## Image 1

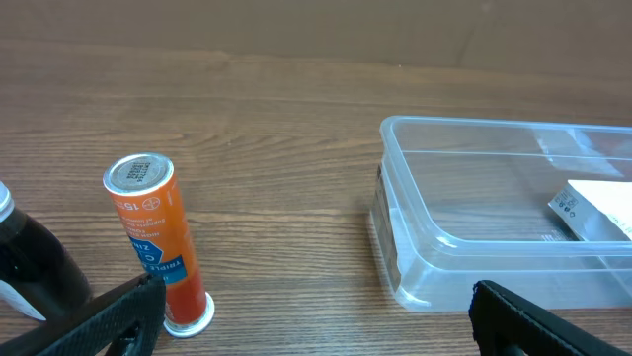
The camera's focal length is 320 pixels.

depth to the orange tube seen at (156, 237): 0.146 metres
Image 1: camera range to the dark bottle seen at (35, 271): 0.170 metres
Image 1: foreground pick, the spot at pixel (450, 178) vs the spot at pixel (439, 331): the spot at pixel (439, 331)
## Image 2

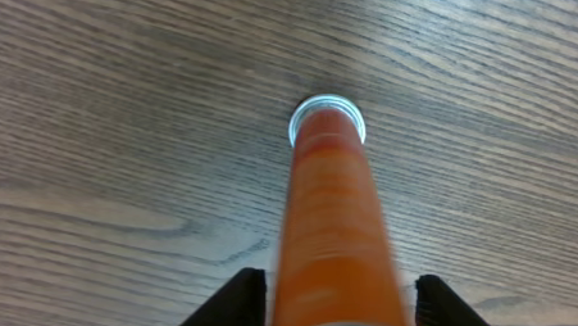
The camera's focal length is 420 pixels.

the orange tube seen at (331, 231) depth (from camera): 0.091 metres
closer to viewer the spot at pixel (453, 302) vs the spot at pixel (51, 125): the spot at pixel (453, 302)
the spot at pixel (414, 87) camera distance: 0.178 metres
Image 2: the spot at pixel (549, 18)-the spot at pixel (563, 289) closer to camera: the spot at pixel (549, 18)
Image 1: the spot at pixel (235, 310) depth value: 0.231 metres
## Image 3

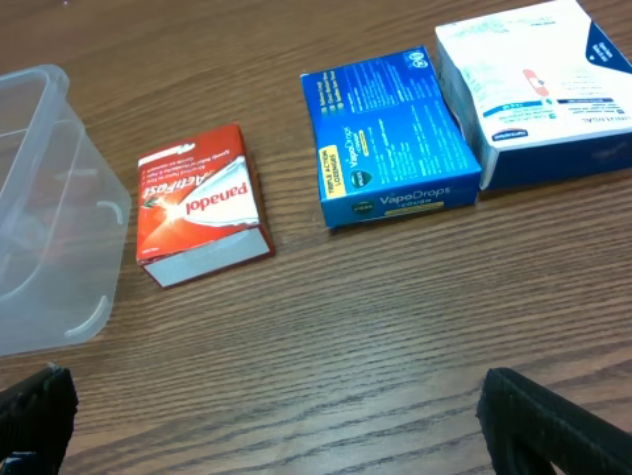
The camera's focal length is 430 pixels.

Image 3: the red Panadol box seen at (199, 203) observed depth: 0.235 metres
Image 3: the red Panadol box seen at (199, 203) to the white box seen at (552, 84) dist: 0.193 metres
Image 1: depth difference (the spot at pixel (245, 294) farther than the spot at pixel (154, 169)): 0.105 metres
